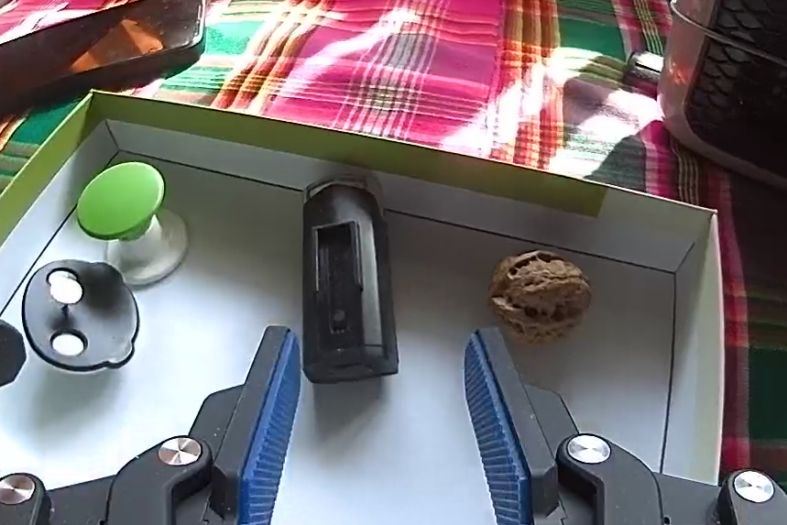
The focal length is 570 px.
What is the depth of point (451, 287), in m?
0.185
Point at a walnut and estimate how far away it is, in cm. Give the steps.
Location: (536, 291)
Edge pixels: (516, 335), (558, 256)
Apparent size = √((558 − 516)² + (335 − 256)²) = 89 px
True size ≈ 2.6 cm
Depth = focal length × true size ÷ apparent size = 570 × 2.6 ÷ 89 = 16.7 cm
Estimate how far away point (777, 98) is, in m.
0.171
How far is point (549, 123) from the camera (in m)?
0.234
